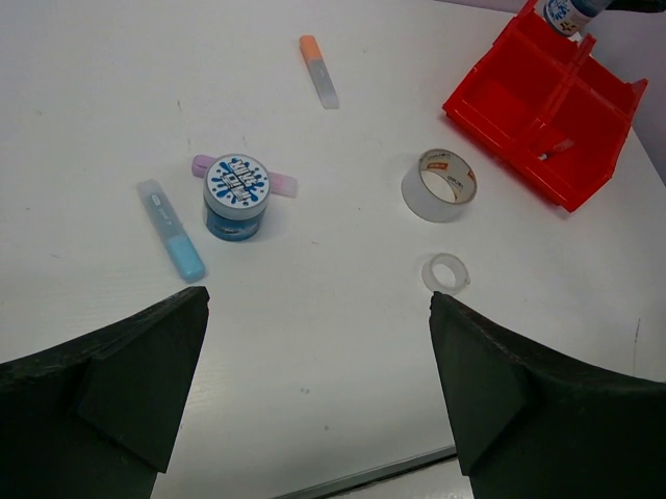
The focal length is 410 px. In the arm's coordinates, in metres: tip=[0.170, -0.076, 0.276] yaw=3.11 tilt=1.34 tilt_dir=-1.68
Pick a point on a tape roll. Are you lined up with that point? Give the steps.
Tape roll: at (421, 194)
Going straight down, the gripper lands at: (238, 387)
Offset right in the picture ~ 0.191 m
Offset up in the picture ~ 0.229 m
Picture right, in the arm's axes = (cos(yaw), sin(yaw)) = (cos(3.11), sin(3.11)) = (-1.000, 0.032)
Picture up, in the arm's axes = (-sin(yaw), cos(yaw)) = (-0.032, -1.000)
Move = offset right * picture right + offset up * picture up = 0.191 * (-1.000, 0.032) + 0.229 * (-0.032, -1.000) = (-0.198, -0.223) m
Goal = tip + move = (0.170, -0.076) + (-0.198, -0.223) = (-0.028, -0.299) m
Length of the move = sqrt((-0.198)**2 + (-0.223)**2) = 0.298 m
Lined up (within 0.02 m)? 0.298 >= 0.02, so no
